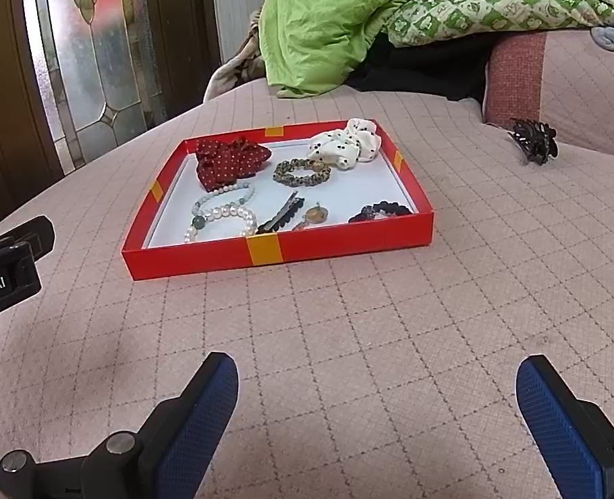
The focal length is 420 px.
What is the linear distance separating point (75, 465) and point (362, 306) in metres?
0.24

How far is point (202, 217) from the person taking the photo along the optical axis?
39.1 centimetres

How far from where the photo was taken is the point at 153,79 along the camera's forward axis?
1.05 m

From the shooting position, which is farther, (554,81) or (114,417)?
(554,81)

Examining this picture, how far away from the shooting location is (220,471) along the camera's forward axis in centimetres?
19.5

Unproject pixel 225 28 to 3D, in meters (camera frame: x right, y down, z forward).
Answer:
(-0.277, -0.679, 1.147)

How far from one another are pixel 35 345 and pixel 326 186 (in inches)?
12.80

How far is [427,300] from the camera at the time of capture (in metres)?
0.29

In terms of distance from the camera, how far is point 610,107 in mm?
477

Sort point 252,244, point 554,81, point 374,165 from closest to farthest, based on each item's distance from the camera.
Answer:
point 252,244 → point 374,165 → point 554,81

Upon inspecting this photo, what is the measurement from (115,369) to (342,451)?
0.541 feet

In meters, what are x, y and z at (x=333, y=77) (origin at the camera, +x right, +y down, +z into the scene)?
(0.041, -0.312, 0.713)

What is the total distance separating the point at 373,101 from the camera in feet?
2.15

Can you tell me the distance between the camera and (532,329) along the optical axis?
0.818 ft

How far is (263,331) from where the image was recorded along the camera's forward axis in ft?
0.92

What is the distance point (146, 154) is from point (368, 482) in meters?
0.58

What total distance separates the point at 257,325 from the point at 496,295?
6.90 inches

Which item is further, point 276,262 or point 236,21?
point 236,21

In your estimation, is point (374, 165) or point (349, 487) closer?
point (349, 487)

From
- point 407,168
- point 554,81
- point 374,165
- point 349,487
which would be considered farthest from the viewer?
point 554,81

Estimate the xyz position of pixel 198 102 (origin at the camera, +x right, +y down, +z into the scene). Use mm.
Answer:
(-346, -441, 1190)

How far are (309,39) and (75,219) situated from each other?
49.6 centimetres

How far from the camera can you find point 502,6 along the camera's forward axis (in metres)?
0.53
